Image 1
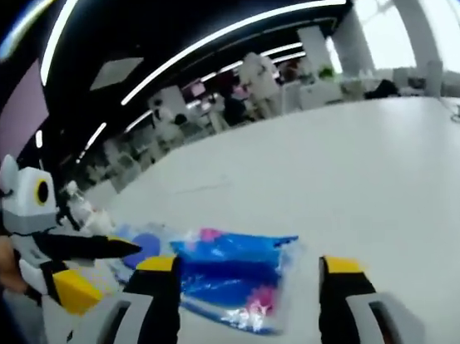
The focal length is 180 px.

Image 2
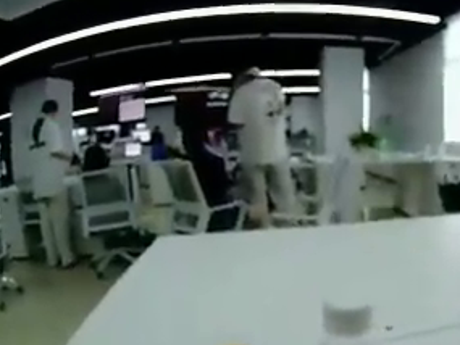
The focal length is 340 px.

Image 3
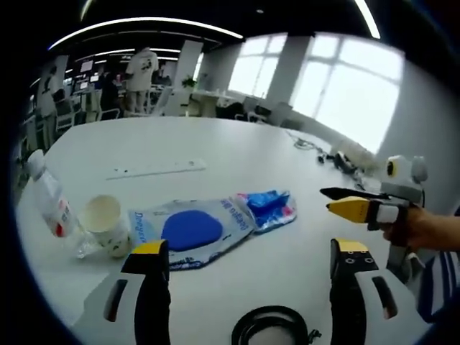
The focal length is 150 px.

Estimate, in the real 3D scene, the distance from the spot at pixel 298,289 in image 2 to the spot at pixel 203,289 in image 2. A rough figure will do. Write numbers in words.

Eighteen centimetres

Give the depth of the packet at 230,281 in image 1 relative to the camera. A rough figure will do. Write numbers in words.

Fifteen centimetres

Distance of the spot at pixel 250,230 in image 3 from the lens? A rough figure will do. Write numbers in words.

Twenty-six centimetres

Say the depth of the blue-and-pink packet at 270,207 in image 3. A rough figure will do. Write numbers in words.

Thirty-four centimetres

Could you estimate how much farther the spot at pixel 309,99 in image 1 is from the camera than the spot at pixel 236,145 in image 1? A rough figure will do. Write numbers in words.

One hundred eighty-five centimetres

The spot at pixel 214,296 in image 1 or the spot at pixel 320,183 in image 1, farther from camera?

The spot at pixel 320,183 in image 1

